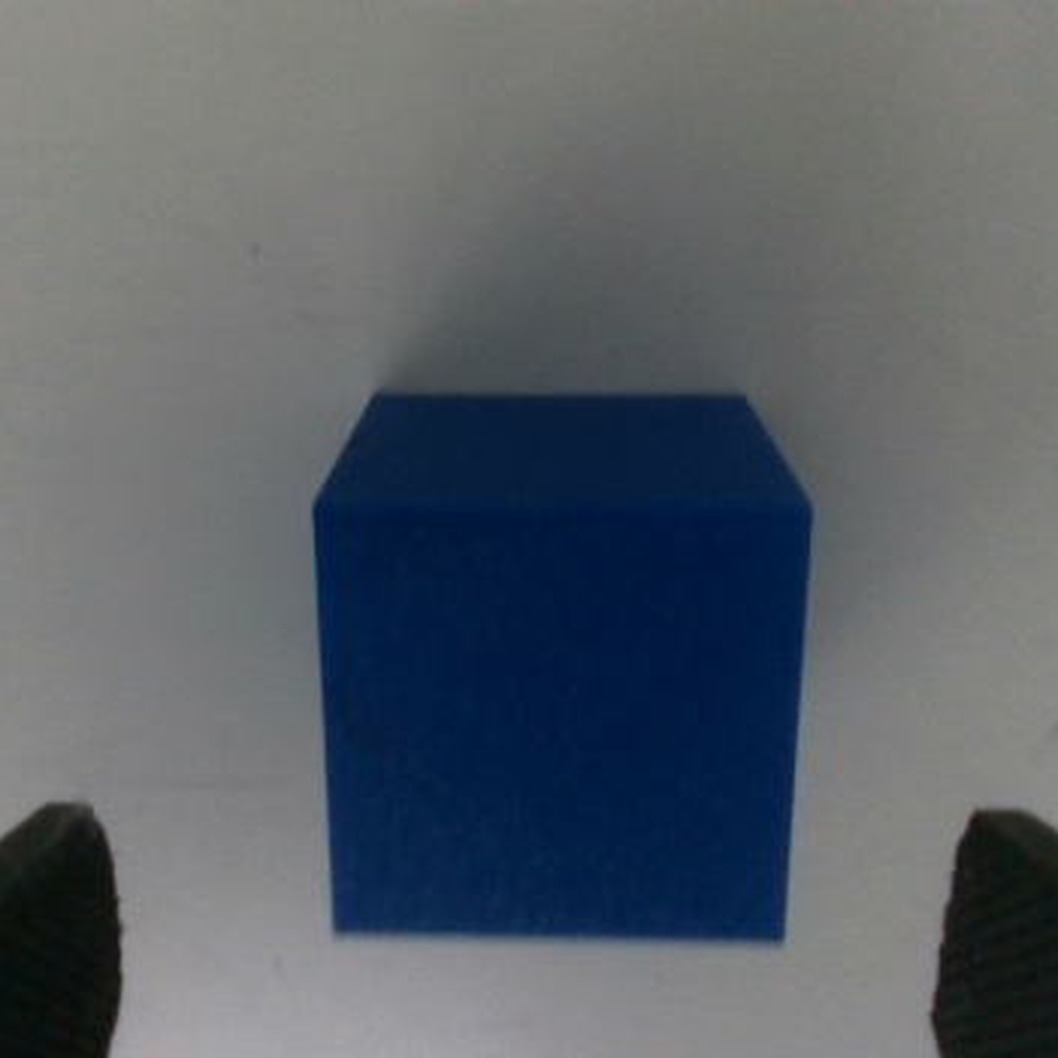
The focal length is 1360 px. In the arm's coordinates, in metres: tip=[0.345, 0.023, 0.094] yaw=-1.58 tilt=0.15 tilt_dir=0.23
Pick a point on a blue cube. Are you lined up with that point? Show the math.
Blue cube: pixel (563, 666)
Where the gripper would land: (519, 810)
Offset right in the image ~ 0.004 m
Offset up in the image ~ 0.016 m
Image right, in the arm's axes = (cos(yaw), sin(yaw)) = (cos(-1.58), sin(-1.58)) = (-0.009, -1.000)
Image up, in the arm's axes = (-sin(yaw), cos(yaw)) = (1.000, -0.009)
Move = offset right * image right + offset up * image up = 0.004 * (-0.009, -1.000) + 0.016 * (1.000, -0.009) = (0.016, -0.004) m
New position = tip + move = (0.345, 0.023) + (0.016, -0.004) = (0.361, 0.019) m
Length of the move = sqrt(0.016**2 + (-0.004)**2) = 0.016 m
Lined up (within 0.02 m)? 0.016 < 0.02, so yes
